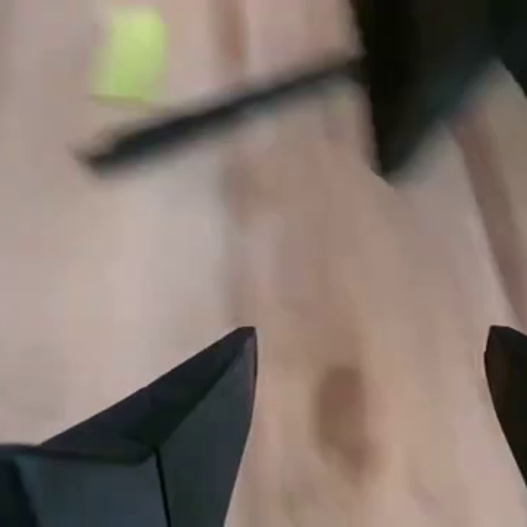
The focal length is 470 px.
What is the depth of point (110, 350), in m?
0.140
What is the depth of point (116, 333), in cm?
14.2
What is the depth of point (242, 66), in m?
0.203
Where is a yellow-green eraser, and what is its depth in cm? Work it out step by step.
Location: (133, 53)
Opposite edges: (101, 48), (166, 59)
Span in pixels = sqrt((166 - 101)^2 + (59 - 48)^2) = 66 px
Real span: about 2.7 cm
Distance = focal length * real span / span in pixels = 470 * 2.7 / 66 = 19.2 cm
